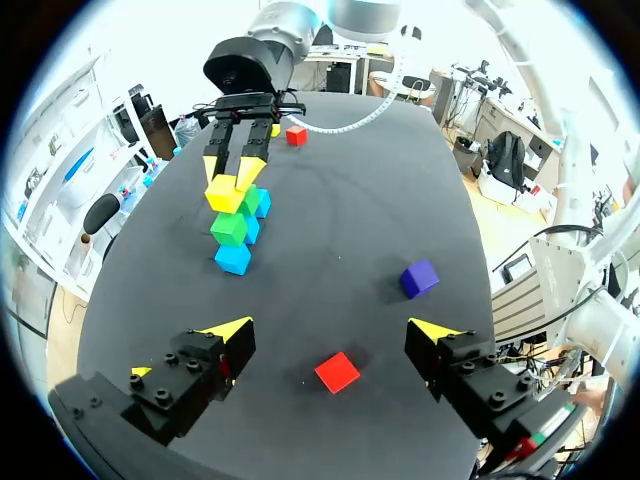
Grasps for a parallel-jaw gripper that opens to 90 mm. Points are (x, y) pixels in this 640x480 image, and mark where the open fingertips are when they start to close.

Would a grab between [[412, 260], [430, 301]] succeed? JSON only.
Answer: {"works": true}

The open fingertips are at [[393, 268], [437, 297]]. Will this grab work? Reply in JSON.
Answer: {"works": true}

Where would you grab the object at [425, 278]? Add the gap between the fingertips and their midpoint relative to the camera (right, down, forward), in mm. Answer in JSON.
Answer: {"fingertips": [[390, 289], [438, 275]], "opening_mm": 70, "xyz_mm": [103, 45, 233]}

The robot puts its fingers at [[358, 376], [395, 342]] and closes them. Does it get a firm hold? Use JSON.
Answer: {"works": false, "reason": "finger_hits_object"}

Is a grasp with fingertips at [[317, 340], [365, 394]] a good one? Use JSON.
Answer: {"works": true}

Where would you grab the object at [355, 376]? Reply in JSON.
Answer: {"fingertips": [[314, 385], [357, 356]]}

